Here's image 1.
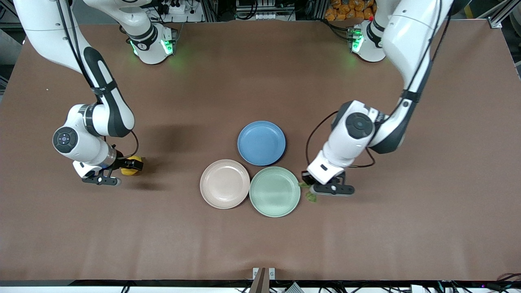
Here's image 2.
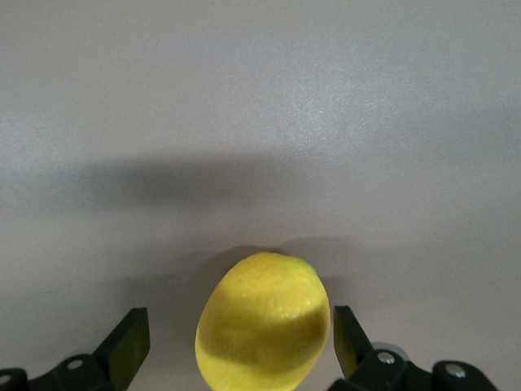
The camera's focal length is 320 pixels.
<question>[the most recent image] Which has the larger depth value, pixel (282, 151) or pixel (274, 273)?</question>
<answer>Pixel (282, 151)</answer>
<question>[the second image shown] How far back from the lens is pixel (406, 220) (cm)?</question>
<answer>18.6 cm</answer>
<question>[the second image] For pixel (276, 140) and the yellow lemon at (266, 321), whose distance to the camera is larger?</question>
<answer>Pixel (276, 140)</answer>
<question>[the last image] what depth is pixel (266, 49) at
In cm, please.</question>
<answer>17.0 cm</answer>
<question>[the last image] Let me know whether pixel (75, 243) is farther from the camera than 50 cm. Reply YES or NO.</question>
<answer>NO</answer>
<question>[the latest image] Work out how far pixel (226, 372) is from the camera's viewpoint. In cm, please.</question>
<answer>14.1 cm</answer>
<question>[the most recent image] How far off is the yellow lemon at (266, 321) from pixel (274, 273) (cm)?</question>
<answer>2.3 cm</answer>
